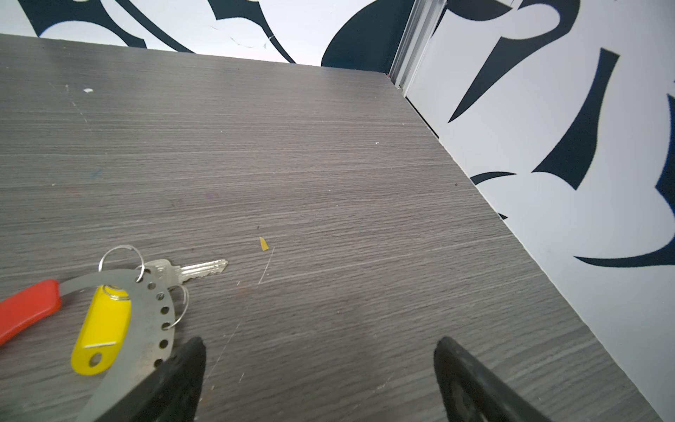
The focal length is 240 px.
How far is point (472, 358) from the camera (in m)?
0.077
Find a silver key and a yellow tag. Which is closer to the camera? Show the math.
Silver key: at (174, 274), depth ≈ 15.1 cm
Yellow tag: at (109, 315), depth ≈ 13.0 cm
Comparison: 13.0 < 15.1
Closer: yellow tag
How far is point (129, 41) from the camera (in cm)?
33.5
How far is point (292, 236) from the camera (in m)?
0.186
